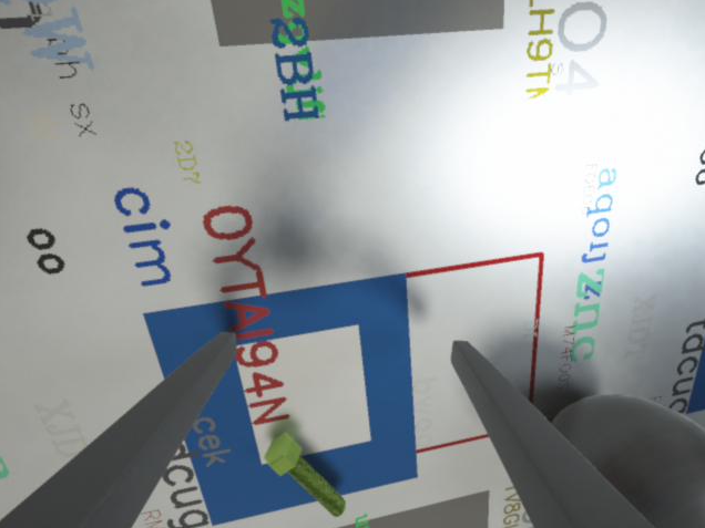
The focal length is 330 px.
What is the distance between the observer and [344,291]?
0.127 metres

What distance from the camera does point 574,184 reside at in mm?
129

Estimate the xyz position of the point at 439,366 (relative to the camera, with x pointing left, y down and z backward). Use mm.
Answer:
(-38, 45, -144)

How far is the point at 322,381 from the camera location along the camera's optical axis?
137 mm

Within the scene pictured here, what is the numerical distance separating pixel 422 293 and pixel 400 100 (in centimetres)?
7.1

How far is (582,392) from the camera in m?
0.162

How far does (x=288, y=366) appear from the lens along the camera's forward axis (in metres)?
0.132

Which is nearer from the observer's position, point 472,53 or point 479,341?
point 472,53

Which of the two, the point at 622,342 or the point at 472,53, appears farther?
the point at 622,342

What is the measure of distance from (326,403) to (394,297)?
0.054 meters

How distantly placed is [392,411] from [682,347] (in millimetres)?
149

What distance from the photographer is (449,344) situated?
142mm

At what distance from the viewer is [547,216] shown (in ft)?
0.431

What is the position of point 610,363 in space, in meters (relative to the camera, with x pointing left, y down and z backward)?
(-0.125, 0.048, -0.160)

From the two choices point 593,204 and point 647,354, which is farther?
point 647,354

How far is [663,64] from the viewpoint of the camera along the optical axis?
0.121 m

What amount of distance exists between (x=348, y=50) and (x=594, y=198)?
11.1cm
